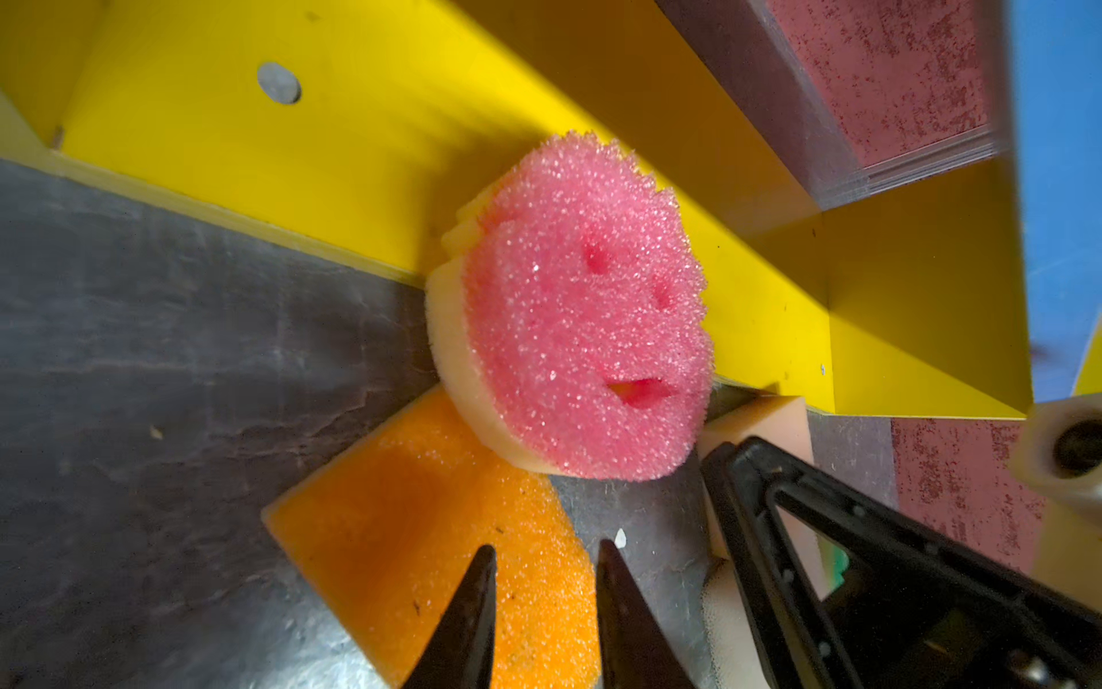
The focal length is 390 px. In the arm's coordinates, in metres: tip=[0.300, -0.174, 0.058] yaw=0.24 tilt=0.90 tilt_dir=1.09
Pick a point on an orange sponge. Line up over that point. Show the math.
Orange sponge: pixel (429, 524)
Going straight down, the gripper lands at: (479, 536)
Gap right in the picture ≈ -0.016 m
Gap up in the picture ≈ 0.006 m
Picture right, in the arm's axes = (cos(yaw), sin(yaw)) = (cos(0.24), sin(0.24)) = (0.971, 0.238)
Picture up, in the arm's axes = (-sin(yaw), cos(yaw)) = (-0.238, 0.971)
Move = gap right * picture right + gap up * picture up = -0.016 * (0.971, 0.238) + 0.006 * (-0.238, 0.971) = (-0.017, 0.002) m
New position = tip + move = (0.300, -0.174) + (-0.017, 0.002) = (0.283, -0.172) m
Length of the move = sqrt((-0.017)^2 + 0.002^2) = 0.017 m
Already lined up (within 0.02 m)? 0.017 < 0.02, so yes
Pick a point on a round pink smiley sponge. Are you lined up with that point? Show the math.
Round pink smiley sponge: pixel (584, 310)
Going straight down, the gripper lands at: (479, 536)
Gap right in the picture ≈ 0.011 m
Gap up in the picture ≈ 0.061 m
Picture right, in the arm's axes = (cos(yaw), sin(yaw)) = (cos(0.24), sin(0.24)) = (0.971, 0.238)
Picture up, in the arm's axes = (-sin(yaw), cos(yaw)) = (-0.238, 0.971)
Move = gap right * picture right + gap up * picture up = 0.011 * (0.971, 0.238) + 0.061 * (-0.238, 0.971) = (-0.004, 0.062) m
New position = tip + move = (0.300, -0.174) + (-0.004, 0.062) = (0.296, -0.112) m
Length of the move = sqrt((-0.004)^2 + 0.062^2) = 0.062 m
Lined up (within 0.02 m)? 0.062 >= 0.02, so no
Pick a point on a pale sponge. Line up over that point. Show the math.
Pale sponge: pixel (769, 418)
Going straight down, the gripper lands at: (479, 536)
Gap right in the picture ≈ 0.195 m
Gap up in the picture ≈ 0.031 m
Picture right, in the arm's axes = (cos(yaw), sin(yaw)) = (cos(0.24), sin(0.24)) = (0.971, 0.238)
Picture up, in the arm's axes = (-sin(yaw), cos(yaw)) = (-0.238, 0.971)
Move = gap right * picture right + gap up * picture up = 0.195 * (0.971, 0.238) + 0.031 * (-0.238, 0.971) = (0.182, 0.077) m
New position = tip + move = (0.300, -0.174) + (0.182, 0.077) = (0.482, -0.097) m
Length of the move = sqrt(0.182^2 + 0.077^2) = 0.198 m
Already lined up (within 0.02 m)? 0.198 >= 0.02, so no
